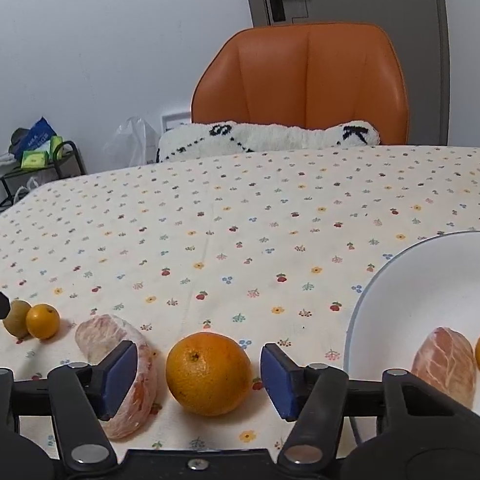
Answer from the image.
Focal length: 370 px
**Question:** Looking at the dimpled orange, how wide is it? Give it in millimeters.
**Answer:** Roughly 40 mm.

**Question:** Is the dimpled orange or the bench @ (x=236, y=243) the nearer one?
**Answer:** The dimpled orange.

